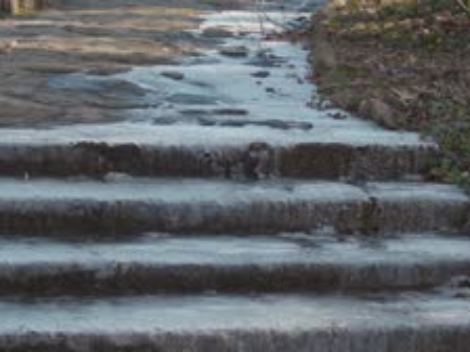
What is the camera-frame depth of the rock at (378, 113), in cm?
593.9
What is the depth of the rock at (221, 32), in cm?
957.0
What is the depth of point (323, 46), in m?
8.066
